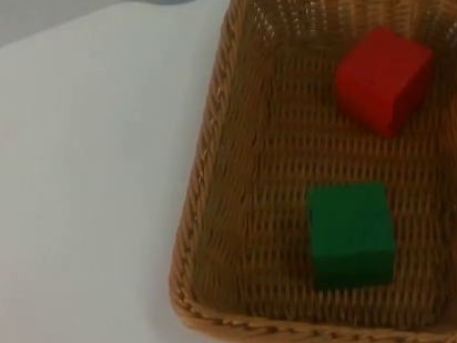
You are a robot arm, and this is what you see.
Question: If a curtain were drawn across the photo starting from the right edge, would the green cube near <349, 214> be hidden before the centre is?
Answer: yes

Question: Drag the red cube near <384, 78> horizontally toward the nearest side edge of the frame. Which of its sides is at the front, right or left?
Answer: right

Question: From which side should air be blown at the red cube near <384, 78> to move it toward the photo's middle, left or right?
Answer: right

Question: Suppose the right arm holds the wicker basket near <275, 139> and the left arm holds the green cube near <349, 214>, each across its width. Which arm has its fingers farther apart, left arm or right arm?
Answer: right arm

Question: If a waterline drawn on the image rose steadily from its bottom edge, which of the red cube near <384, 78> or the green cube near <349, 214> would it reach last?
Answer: the red cube

